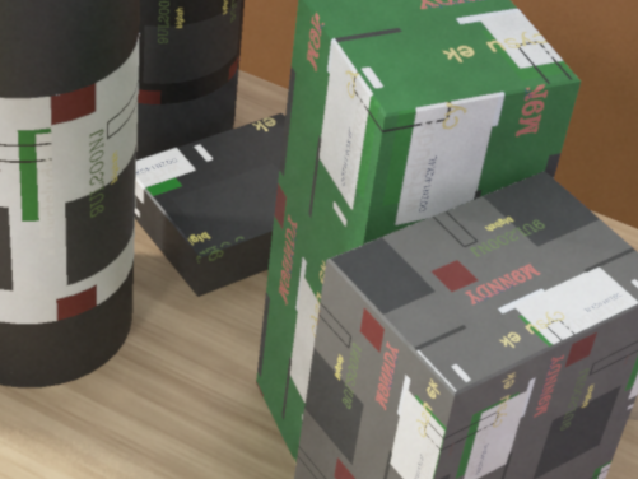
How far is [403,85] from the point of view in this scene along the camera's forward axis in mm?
450

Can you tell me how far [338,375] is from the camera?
0.458m

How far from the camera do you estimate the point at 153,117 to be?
697 millimetres

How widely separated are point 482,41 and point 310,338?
137 mm

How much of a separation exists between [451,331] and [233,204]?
259mm

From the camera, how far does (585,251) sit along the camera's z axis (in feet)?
1.488

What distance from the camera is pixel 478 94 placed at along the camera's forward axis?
451 mm

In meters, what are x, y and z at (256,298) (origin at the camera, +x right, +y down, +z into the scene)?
(-0.029, 0.027, 0.658)

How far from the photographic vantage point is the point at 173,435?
1.951ft

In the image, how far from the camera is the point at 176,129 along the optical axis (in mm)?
705

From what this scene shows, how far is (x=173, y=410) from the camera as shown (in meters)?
0.604

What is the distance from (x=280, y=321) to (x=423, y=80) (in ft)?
0.500

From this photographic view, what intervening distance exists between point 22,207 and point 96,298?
66 mm

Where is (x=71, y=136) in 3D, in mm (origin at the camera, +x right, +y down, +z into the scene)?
(-91, -38, 520)

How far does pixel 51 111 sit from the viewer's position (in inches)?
19.98

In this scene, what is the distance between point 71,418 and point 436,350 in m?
0.231

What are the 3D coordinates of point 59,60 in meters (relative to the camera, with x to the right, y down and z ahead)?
(-0.091, -0.062, 0.494)
